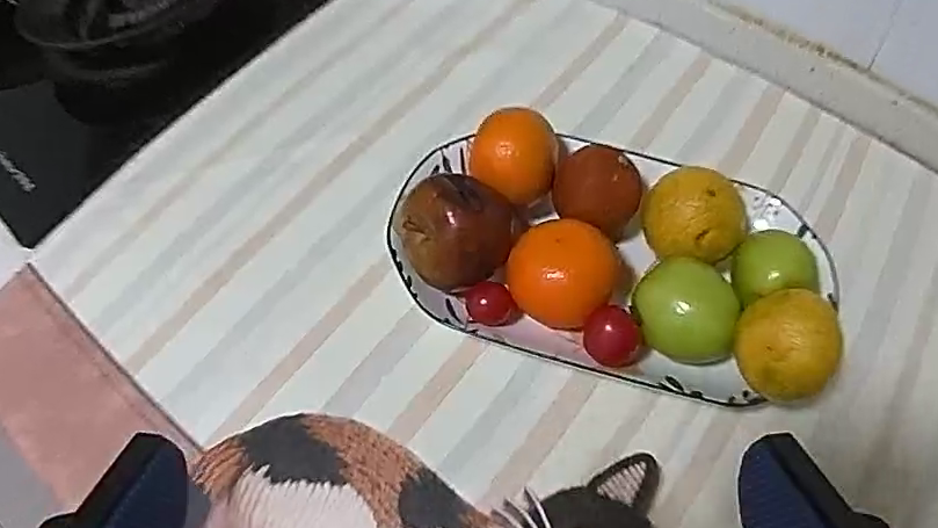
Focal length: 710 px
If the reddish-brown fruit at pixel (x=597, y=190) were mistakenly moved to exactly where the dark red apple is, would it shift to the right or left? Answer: left
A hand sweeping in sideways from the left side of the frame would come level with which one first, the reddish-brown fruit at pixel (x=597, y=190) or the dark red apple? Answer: the dark red apple
